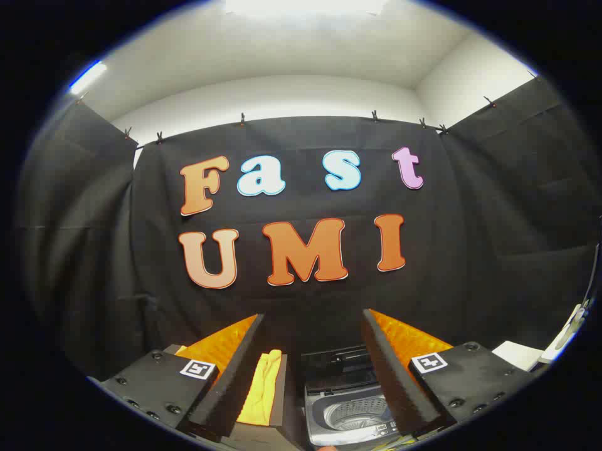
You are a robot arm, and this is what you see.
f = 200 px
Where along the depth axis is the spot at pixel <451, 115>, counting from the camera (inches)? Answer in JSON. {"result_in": 47.0}
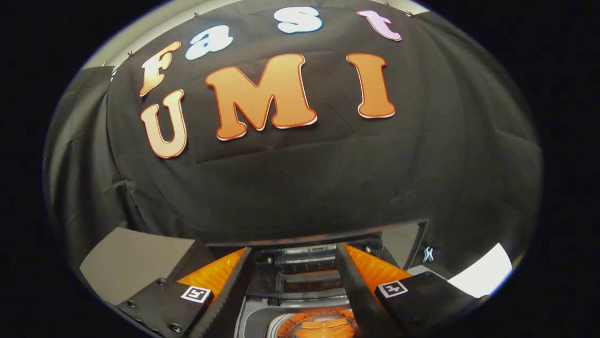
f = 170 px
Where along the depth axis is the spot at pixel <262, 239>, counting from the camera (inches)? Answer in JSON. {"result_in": 28.9}
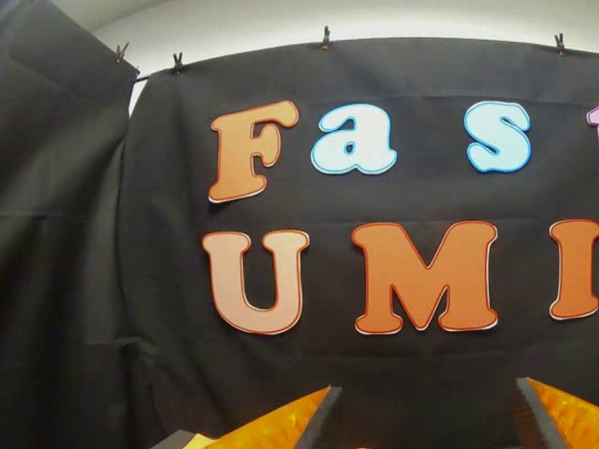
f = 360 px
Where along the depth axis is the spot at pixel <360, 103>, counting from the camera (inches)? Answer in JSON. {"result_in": 39.4}
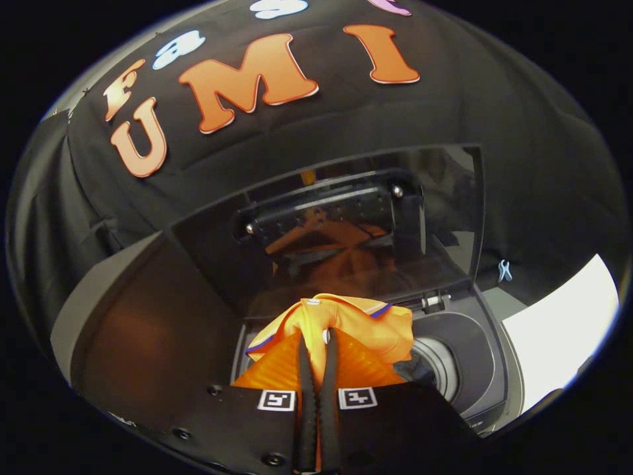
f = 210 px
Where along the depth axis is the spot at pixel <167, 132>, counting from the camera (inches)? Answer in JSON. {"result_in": 19.8}
